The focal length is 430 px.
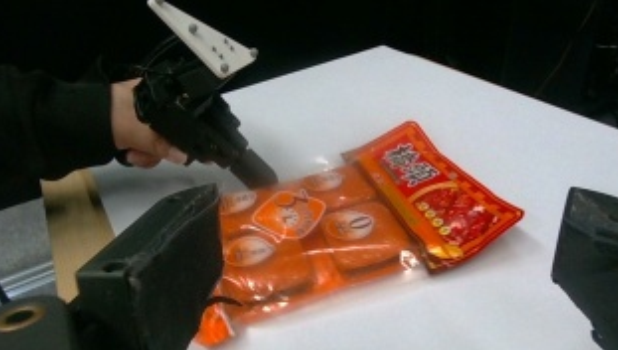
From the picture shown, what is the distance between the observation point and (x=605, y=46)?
1519mm

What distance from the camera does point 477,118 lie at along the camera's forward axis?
505 mm

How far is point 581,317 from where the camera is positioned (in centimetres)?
26.6

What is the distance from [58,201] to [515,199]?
1.490 ft

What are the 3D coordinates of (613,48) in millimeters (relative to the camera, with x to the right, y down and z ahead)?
(1126, -469, 1518)

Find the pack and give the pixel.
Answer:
[312, 229]

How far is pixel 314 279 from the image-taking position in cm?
31.0

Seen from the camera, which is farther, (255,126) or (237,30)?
(237,30)

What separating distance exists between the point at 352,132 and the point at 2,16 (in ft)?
2.916

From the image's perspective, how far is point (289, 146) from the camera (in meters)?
0.499

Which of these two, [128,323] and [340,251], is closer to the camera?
[128,323]

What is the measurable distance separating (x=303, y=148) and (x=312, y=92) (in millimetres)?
153

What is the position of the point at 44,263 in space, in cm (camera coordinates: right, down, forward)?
(-80.7, 27.3, 138.3)

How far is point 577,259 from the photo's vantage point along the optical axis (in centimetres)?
8.2

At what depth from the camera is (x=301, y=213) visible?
1.165 feet

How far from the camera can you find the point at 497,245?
330 mm

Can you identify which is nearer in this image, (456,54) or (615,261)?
(615,261)

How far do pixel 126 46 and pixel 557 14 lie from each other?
1.305m
